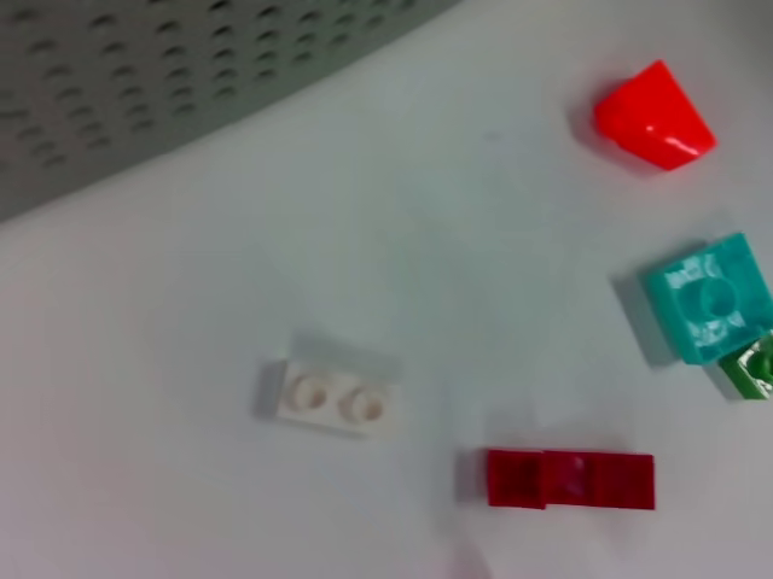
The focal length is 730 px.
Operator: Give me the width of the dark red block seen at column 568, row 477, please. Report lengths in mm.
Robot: about 15 mm
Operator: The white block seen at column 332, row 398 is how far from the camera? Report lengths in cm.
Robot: about 20.0 cm
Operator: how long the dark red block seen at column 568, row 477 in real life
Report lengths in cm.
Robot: about 3.2 cm
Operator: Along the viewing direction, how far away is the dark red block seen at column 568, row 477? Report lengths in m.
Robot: about 0.216 m
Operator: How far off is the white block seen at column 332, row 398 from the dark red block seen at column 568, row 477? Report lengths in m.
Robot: about 0.074 m
